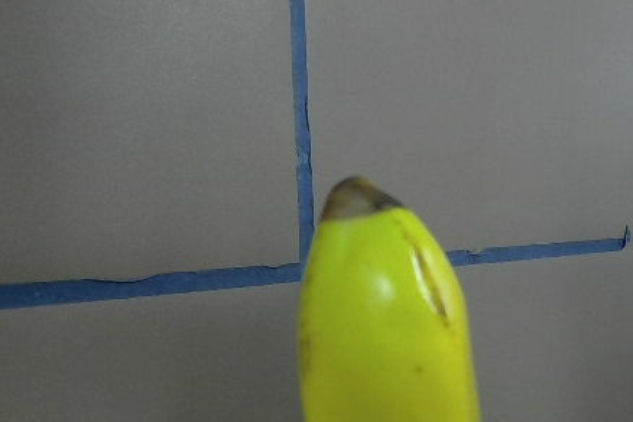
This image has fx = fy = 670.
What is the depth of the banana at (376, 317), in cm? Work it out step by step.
Physical span: about 3.1 cm
Opposite edges: (299, 317), (466, 317)
Apparent span = 466 - 299 = 167 px
Distance from the camera = focal length * physical span / apparent span = 670 * 3.1 / 167 = 12.4 cm
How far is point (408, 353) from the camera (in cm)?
11.8
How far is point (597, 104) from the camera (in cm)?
55.4
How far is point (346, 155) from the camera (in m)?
0.392
